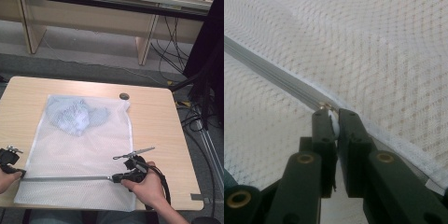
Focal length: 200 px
How much distance lies between the point at column 376, row 94 and the zipper at column 247, row 60, point to point?
Answer:
Roughly 12.8 cm.
What's the camera's distance to the zipper at column 247, row 60?
Answer:
Roughly 19.2 cm.
The point at column 405, row 115 and the point at column 287, row 46: distance?
Answer:
Roughly 12.3 cm.
quick check: the point at column 287, row 46 or the point at column 337, row 198 closer to cam?
Answer:
The point at column 337, row 198.
